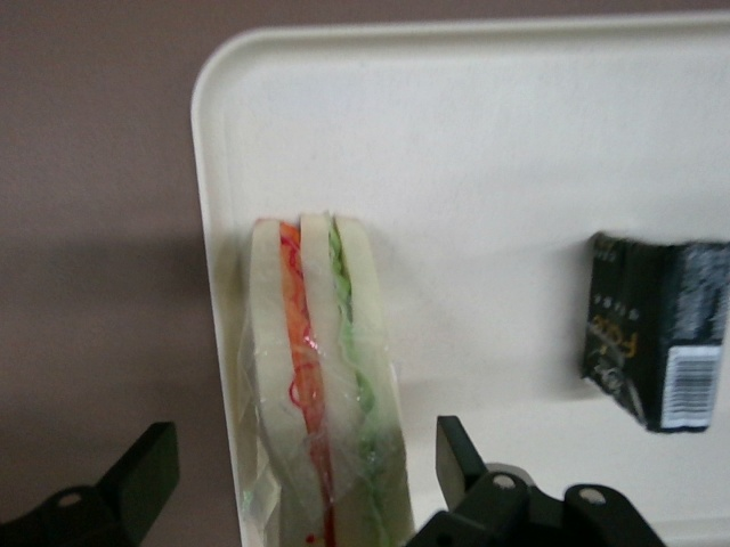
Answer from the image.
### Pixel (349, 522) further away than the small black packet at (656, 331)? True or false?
false

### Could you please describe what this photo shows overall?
A wrapped sandwich and a small dark package with a barcode rest on a white tray, which sits on a brownish surface. Black gripper parts reach in along the bottom edge of the view.

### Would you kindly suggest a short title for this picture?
Sandwich and Dark Package on Tray

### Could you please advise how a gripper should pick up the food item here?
Gently, without squashing the soft bread.

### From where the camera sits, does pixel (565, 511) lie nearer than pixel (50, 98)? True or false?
true

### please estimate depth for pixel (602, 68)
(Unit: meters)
0.194m

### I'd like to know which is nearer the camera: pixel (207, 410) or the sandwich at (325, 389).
the sandwich at (325, 389)

